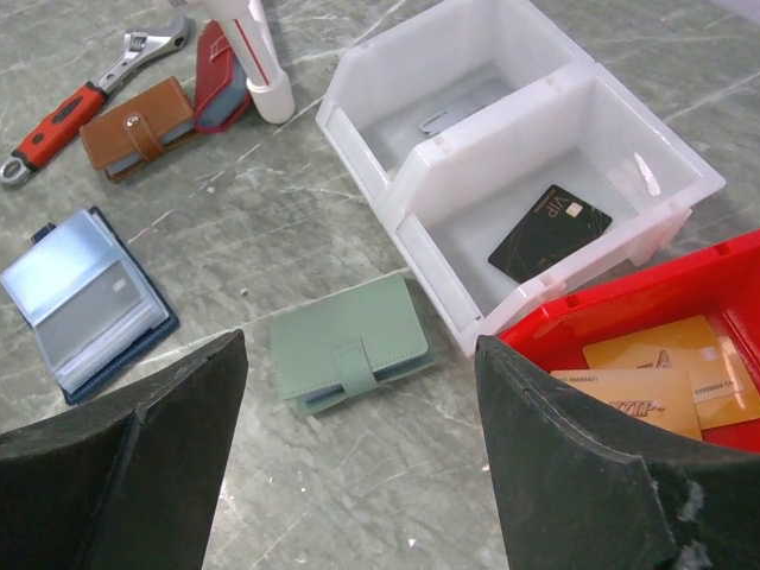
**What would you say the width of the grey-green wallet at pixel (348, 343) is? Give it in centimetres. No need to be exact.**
10 centimetres

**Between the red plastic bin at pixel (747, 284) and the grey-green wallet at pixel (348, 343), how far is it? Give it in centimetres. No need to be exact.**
25 centimetres

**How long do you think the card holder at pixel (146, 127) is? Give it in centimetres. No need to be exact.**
10 centimetres

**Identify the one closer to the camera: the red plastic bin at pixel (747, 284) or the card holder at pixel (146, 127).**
the red plastic bin

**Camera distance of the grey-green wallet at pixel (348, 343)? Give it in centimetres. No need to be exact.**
35 centimetres

